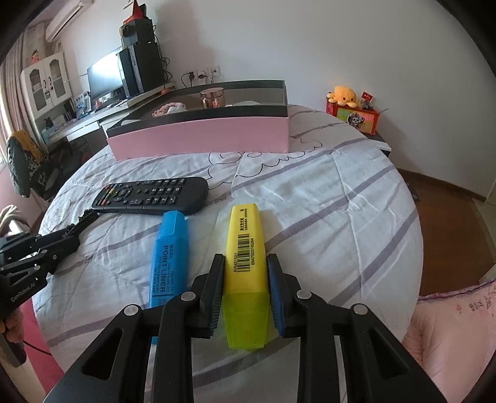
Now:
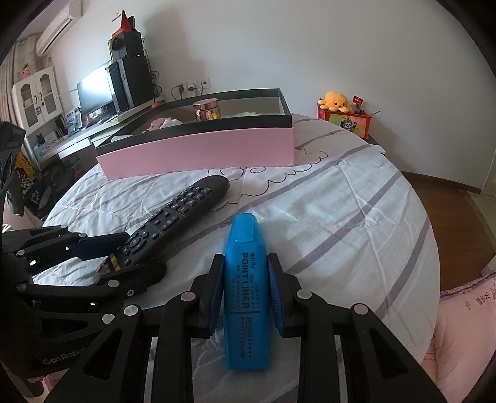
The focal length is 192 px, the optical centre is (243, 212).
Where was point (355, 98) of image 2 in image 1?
[364, 94]
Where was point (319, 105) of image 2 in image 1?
[328, 99]
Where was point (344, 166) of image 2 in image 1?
[337, 156]
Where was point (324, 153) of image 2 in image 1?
[319, 143]
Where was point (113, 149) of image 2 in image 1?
[123, 132]
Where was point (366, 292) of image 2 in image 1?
[340, 268]
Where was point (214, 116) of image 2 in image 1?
[220, 104]
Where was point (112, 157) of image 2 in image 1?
[121, 139]
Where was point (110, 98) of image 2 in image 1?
[120, 83]
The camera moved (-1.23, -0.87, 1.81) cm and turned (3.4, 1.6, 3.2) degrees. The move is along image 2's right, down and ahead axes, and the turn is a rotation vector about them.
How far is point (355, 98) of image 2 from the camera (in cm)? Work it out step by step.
Same point in image 1: (364, 94)
Lens distortion: too large to triangulate
Estimated depth ≈ 95.4 cm
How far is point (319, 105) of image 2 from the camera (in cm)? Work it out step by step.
Same point in image 1: (328, 99)
Lens distortion: too large to triangulate
Estimated depth ≈ 97.1 cm
